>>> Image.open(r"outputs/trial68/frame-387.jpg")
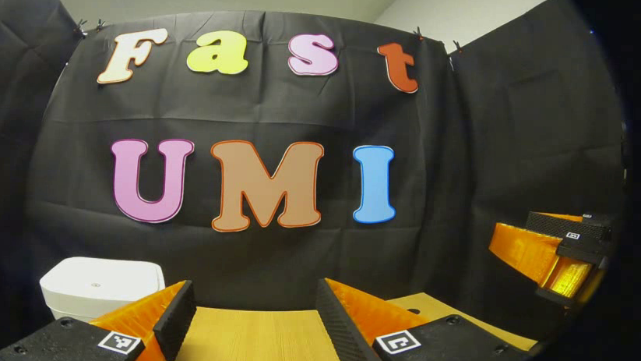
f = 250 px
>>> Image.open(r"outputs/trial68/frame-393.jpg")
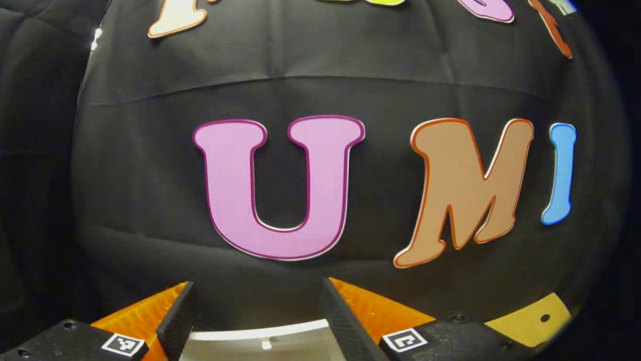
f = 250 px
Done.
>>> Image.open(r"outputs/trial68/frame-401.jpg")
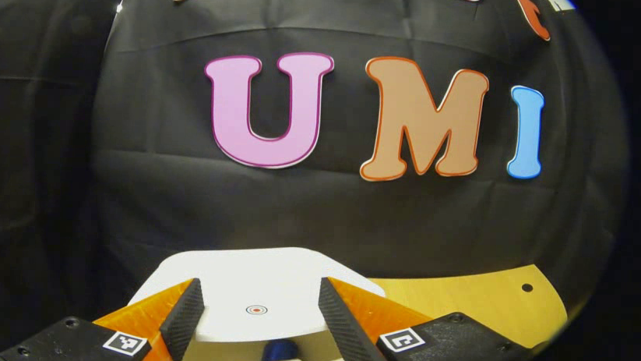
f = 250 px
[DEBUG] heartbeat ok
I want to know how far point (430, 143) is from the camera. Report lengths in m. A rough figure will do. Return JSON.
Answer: {"value_m": 0.52}
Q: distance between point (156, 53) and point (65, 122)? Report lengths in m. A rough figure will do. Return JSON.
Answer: {"value_m": 0.35}
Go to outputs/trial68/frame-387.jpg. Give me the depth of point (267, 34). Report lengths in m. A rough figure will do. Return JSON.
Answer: {"value_m": 0.76}
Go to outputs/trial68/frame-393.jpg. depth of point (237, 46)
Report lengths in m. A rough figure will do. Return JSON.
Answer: {"value_m": 0.38}
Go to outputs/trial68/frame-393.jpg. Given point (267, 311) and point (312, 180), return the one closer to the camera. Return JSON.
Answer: {"value": "point (312, 180)"}
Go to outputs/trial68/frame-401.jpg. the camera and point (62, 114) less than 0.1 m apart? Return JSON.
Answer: {"value": false}
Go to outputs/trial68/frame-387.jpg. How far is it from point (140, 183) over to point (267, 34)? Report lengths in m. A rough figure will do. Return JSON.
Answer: {"value_m": 0.76}
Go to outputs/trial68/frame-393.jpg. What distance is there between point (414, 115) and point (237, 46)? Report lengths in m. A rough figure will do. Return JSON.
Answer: {"value_m": 0.35}
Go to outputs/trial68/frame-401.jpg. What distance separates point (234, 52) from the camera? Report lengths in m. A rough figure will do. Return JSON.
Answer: {"value_m": 0.48}
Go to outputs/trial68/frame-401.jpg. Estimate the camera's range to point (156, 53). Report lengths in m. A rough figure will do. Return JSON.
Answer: {"value_m": 0.47}
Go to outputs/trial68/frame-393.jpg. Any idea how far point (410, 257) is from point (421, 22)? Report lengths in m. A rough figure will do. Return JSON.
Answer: {"value_m": 0.51}
